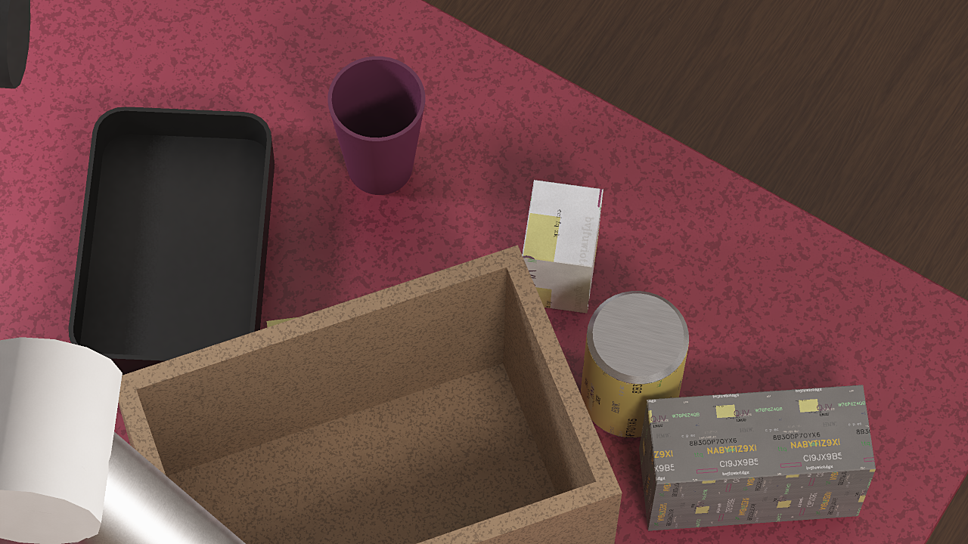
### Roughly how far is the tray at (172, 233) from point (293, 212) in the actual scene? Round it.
Estimated: 0.1 m.

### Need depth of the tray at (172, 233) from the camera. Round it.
It's about 2.1 m away.

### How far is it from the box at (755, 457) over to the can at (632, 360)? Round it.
Roughly 0.1 m.

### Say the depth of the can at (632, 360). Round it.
Maybe 2.0 m.

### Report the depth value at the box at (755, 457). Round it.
The camera is 1.9 m from the box at (755, 457).

